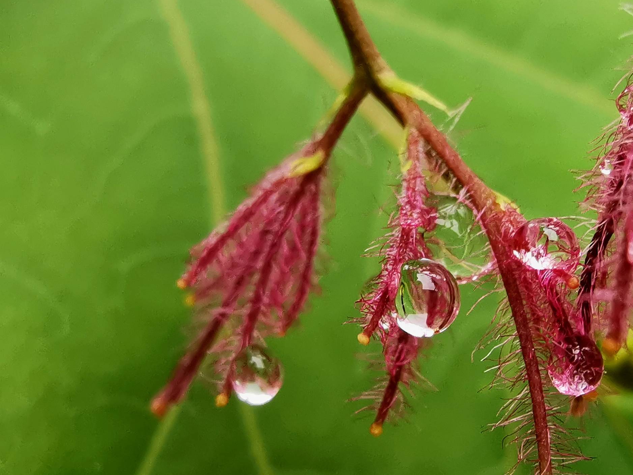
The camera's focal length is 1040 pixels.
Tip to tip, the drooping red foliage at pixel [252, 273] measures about 1.0 centimetres.
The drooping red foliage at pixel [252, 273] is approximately 0.4 centimetres in width.
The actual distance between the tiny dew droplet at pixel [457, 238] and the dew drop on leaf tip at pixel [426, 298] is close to 0.3 centimetres.
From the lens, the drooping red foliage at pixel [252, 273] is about 3.5 centimetres away.
